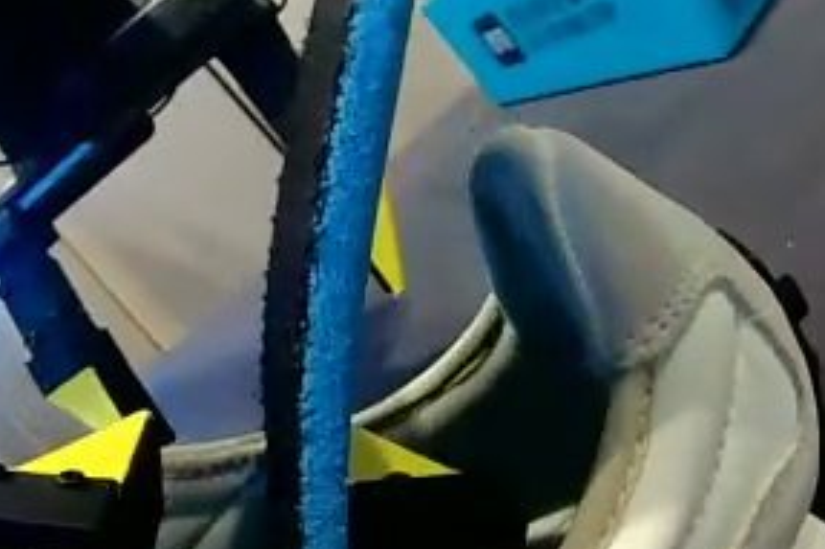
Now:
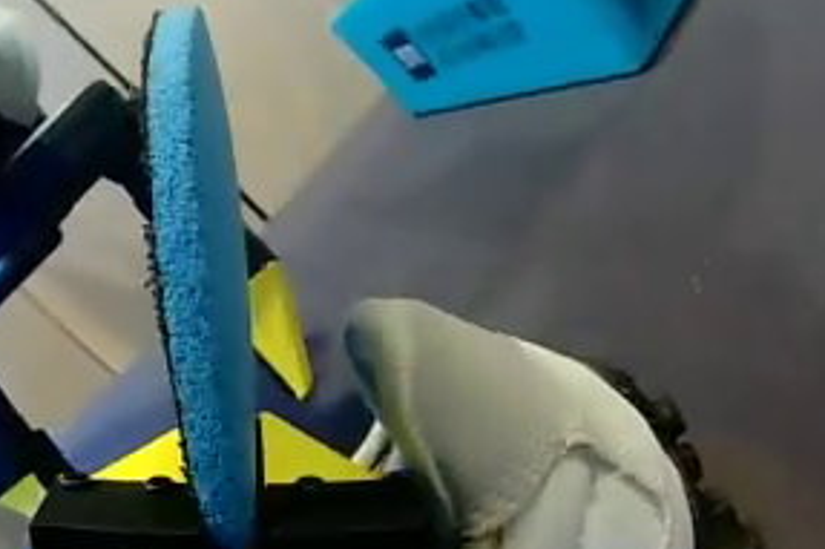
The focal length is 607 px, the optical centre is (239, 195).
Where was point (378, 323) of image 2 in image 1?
[519, 146]
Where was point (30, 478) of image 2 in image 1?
[88, 372]
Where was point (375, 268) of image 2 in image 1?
[454, 241]
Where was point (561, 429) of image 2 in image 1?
[716, 263]
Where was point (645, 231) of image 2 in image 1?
[736, 195]
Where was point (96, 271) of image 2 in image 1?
[158, 251]
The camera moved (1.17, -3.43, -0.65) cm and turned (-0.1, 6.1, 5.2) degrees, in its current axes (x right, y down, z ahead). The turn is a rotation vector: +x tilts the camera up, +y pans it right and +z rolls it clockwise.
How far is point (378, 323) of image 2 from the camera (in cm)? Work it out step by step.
Same point in image 1: (519, 146)
Lens distortion: too large to triangulate
Depth ≈ 10.1 cm
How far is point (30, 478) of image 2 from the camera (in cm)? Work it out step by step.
Same point in image 1: (88, 372)
Lens distortion: too large to triangulate
Depth ≈ 17.4 cm
